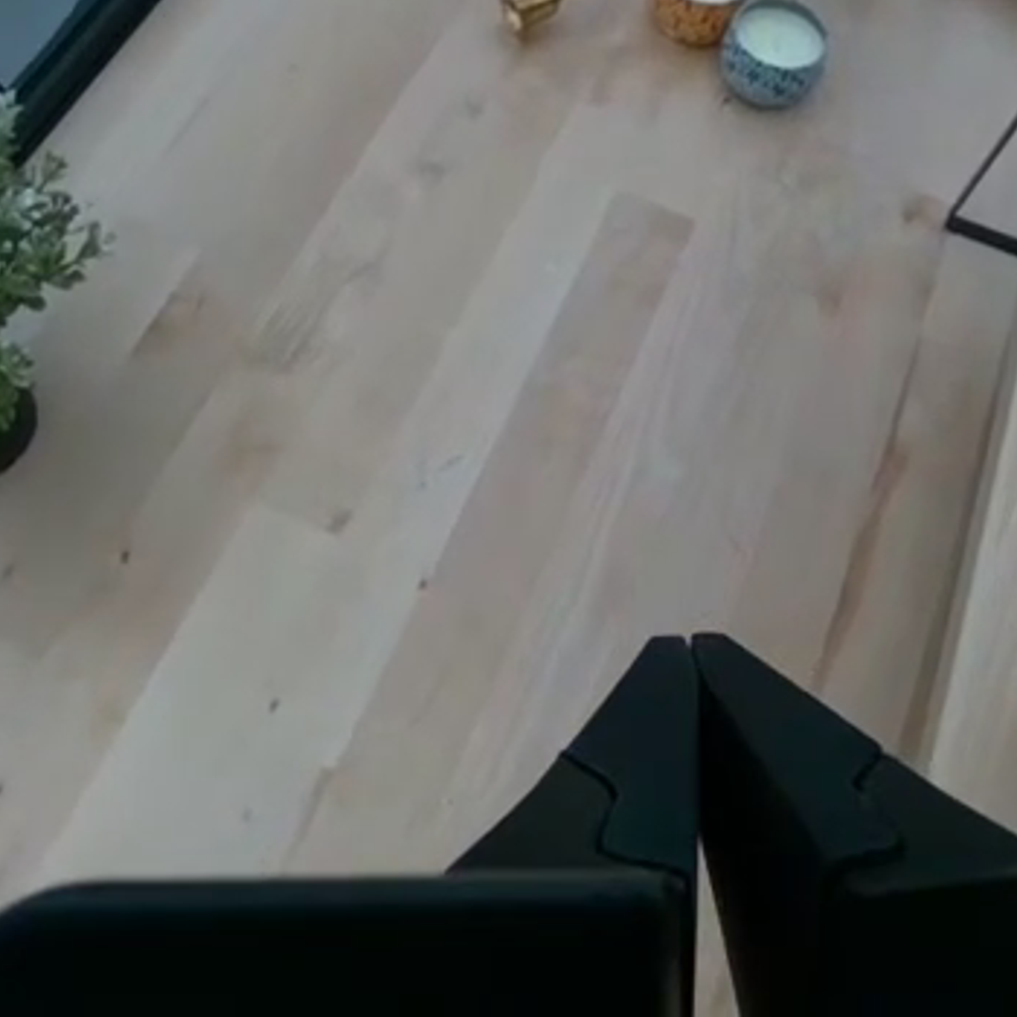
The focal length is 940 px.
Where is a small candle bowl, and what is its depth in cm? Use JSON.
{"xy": [768, 77], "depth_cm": 55.6}
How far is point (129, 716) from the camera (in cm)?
40.9
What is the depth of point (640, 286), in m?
0.52
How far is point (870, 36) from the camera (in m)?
0.61
